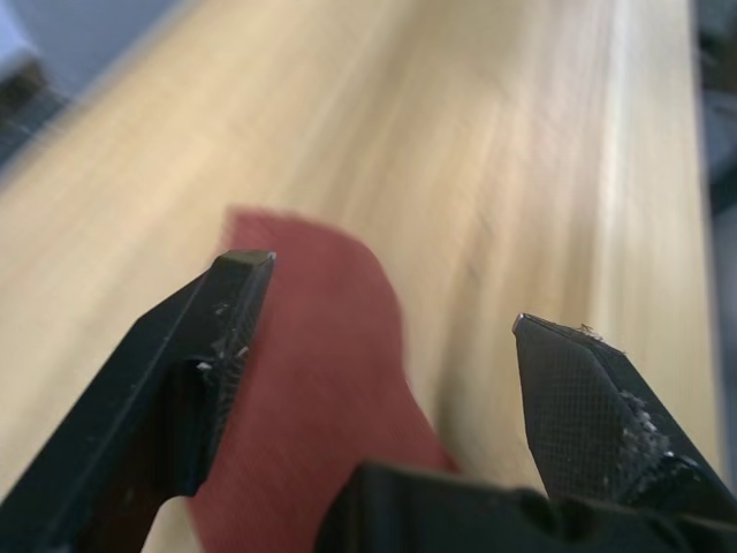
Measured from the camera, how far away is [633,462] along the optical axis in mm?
64

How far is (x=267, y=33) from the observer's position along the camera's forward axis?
0.793 ft

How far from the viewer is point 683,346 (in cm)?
15.7

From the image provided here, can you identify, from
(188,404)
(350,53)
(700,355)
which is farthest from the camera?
(350,53)

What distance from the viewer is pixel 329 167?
202 millimetres

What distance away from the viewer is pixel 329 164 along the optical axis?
0.203 m

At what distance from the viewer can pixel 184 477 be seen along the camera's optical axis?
0.225ft

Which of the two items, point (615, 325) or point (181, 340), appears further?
point (615, 325)

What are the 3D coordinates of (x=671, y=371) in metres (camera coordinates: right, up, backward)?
(0.103, -0.033, -0.153)

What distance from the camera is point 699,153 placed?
7.55 inches

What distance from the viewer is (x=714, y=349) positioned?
0.155 meters

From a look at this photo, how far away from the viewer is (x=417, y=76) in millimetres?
229

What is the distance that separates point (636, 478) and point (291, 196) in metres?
0.158

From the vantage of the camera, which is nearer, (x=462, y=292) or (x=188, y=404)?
(x=188, y=404)

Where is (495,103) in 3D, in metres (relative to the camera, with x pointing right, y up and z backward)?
(0.061, 0.083, -0.218)

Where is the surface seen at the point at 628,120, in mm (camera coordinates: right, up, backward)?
(119, 71, -206)

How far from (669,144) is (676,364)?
0.101 m

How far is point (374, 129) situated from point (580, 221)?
0.100m

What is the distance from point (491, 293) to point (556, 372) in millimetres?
85

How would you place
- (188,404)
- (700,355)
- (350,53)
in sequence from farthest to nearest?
1. (350,53)
2. (700,355)
3. (188,404)

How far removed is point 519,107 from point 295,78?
0.367 feet

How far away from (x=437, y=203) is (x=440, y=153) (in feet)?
0.092

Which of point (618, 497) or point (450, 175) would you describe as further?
point (450, 175)
